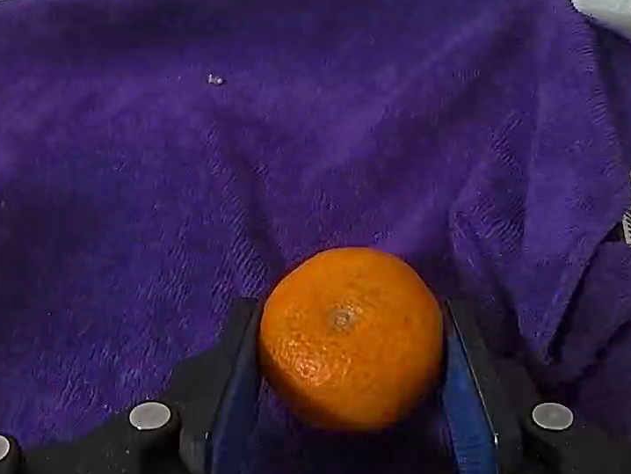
[INFO] object width the orange mandarin: 3.7cm
[INFO] farthest of the towel and the orange mandarin: the towel
